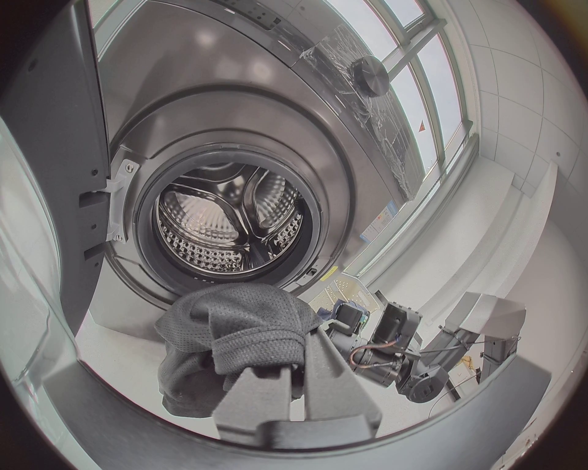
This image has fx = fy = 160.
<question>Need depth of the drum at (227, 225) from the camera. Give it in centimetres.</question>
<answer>54.3 centimetres</answer>
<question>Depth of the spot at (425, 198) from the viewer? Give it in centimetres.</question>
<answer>166.5 centimetres</answer>
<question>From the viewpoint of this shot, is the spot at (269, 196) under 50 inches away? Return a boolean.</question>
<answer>true</answer>
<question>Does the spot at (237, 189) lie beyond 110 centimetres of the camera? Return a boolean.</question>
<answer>false</answer>
